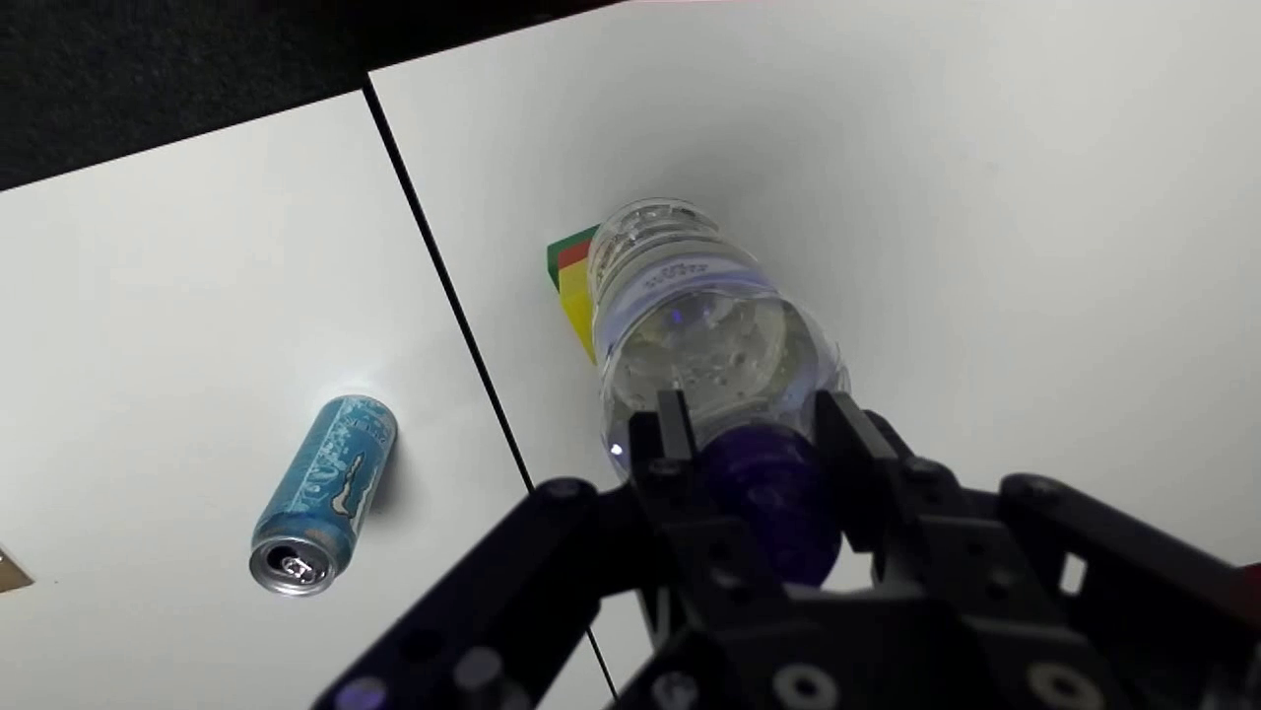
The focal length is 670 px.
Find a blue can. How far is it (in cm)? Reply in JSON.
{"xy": [324, 493], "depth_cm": 46.2}
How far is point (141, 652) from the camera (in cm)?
69.9
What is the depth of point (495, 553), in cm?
10.5
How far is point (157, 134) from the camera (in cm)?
113.7
